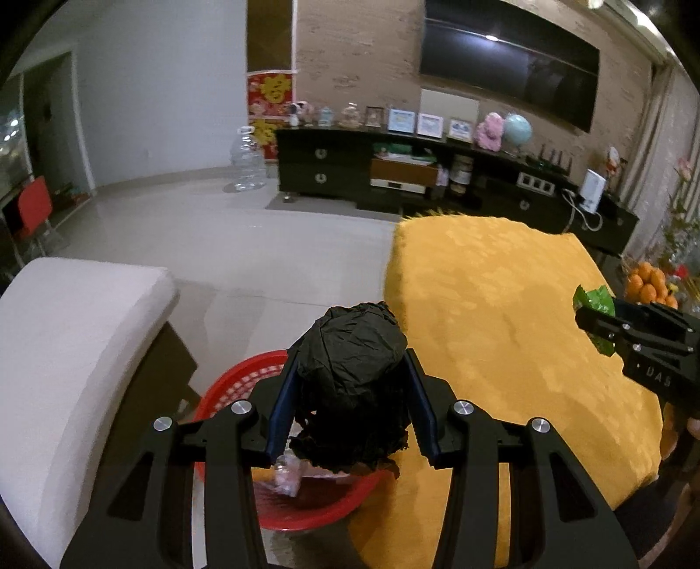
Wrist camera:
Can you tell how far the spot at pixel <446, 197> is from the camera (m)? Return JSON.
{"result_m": 1.499}
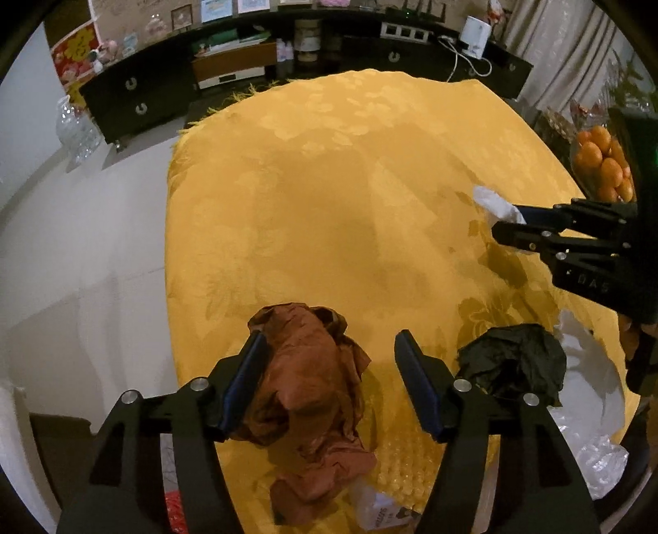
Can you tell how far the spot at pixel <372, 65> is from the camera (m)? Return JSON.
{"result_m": 0.814}
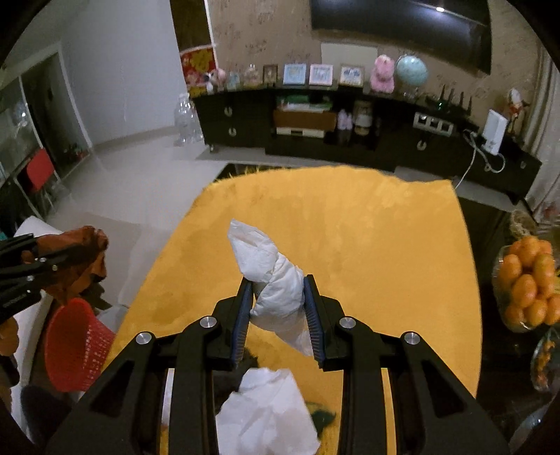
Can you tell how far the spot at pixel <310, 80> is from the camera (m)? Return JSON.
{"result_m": 0.953}
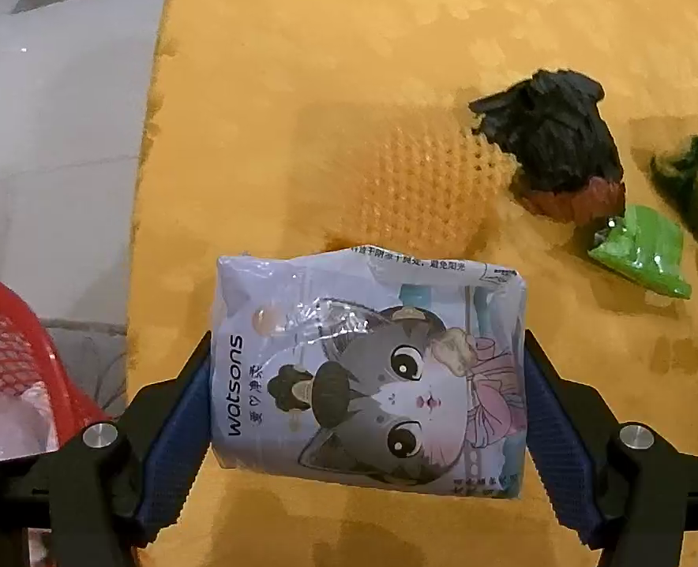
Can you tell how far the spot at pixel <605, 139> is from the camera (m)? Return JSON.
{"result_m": 0.207}
